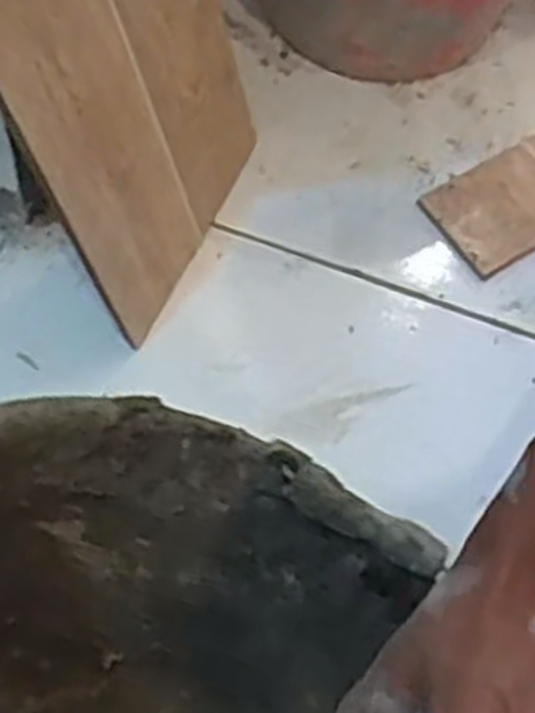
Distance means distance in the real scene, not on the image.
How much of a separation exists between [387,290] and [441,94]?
0.18m

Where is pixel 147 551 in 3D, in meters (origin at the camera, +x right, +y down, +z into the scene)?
(-0.058, 0.093, 0.501)

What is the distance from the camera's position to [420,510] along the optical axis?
2.034 ft

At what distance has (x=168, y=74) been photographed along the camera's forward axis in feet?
1.96

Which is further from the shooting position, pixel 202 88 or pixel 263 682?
pixel 202 88

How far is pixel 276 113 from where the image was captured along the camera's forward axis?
2.456 feet

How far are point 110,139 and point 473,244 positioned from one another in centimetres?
28.1

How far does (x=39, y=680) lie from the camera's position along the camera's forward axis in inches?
20.58

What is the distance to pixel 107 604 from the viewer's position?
0.51 metres

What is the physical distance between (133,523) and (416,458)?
21.4 centimetres

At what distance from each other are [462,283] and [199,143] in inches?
8.04

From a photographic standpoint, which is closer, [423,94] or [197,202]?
[197,202]

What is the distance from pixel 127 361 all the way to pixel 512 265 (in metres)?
0.27

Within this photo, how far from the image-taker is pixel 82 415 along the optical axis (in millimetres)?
449

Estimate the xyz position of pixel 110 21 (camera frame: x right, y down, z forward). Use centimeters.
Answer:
(-8.5, -18.2, 53.3)

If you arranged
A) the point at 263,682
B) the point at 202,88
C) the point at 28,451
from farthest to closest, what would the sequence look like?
1. the point at 202,88
2. the point at 263,682
3. the point at 28,451

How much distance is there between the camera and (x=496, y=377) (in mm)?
671

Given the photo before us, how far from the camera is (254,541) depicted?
0.49 metres

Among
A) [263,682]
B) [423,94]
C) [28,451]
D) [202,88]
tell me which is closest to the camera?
[28,451]

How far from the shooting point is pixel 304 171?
730 millimetres

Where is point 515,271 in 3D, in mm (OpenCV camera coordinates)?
(171, -60, 705)

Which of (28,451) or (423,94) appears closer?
(28,451)

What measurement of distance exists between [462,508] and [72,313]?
0.28 meters
